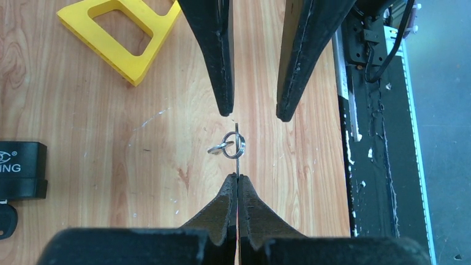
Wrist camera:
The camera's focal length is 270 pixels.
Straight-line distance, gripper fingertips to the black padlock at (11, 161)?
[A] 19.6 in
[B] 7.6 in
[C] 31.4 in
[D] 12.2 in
[B]
